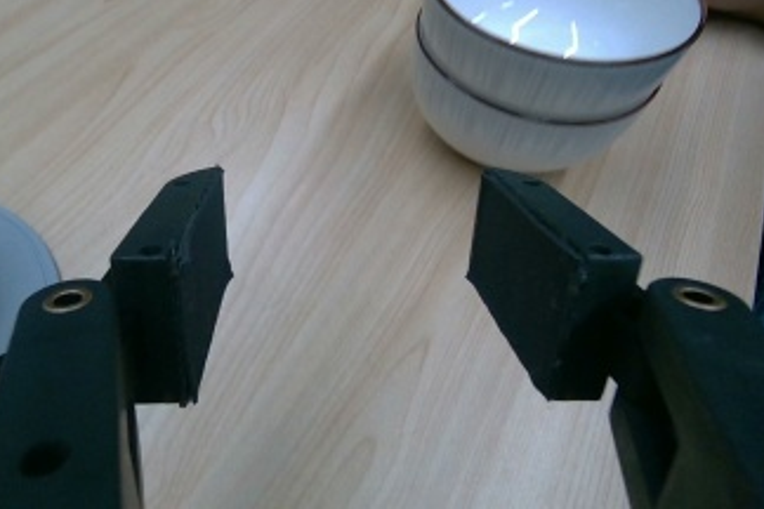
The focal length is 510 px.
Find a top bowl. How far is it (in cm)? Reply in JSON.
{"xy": [562, 24], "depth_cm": 23.3}
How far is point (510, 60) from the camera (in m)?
0.199
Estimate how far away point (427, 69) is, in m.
0.237
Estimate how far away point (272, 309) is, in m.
0.230
